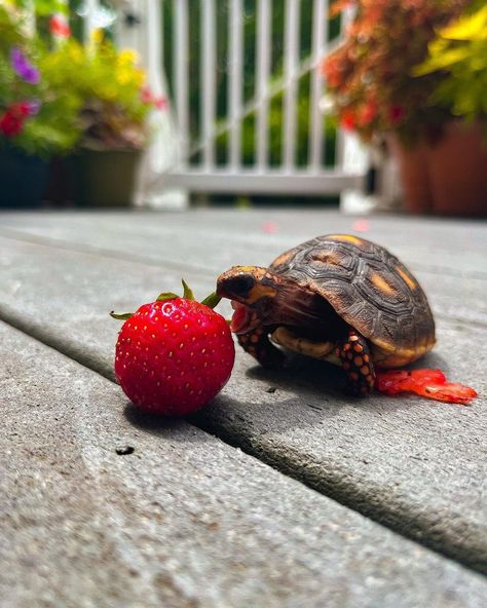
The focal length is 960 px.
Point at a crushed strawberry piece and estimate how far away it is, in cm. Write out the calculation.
Position in the image: (424, 385)
Endpoints: (377, 377), (476, 394)
Span in pixels = sqrt((476 - 377)**2 + (394 - 377)**2) = 100 px
Actual span ~ 2.8 cm
Depth = focal length * actual span / span in pixels = 960 * 2.8 / 100 = 26.9 cm
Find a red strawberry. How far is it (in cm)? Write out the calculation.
Position in the image: (174, 354)
Endpoints: (136, 405), (216, 300)
Span in pixels = sqrt((216 - 136)**2 + (405 - 300)**2) = 132 px
Actual span ~ 3.3 cm
Depth = focal length * actual span / span in pixels = 960 * 3.3 / 132 = 24.0 cm
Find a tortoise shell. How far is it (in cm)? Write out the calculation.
Position in the image: (364, 290)
Endpoints: (296, 247), (434, 339)
Span in pixels = sqrt((434 - 296)**2 + (339 - 247)**2) = 166 px
Actual span ~ 4.9 cm
Depth = focal length * actual span / span in pixels = 960 * 4.9 / 166 = 28.3 cm
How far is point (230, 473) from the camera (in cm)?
21.8
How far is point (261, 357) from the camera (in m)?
0.288
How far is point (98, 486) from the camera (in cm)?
21.3
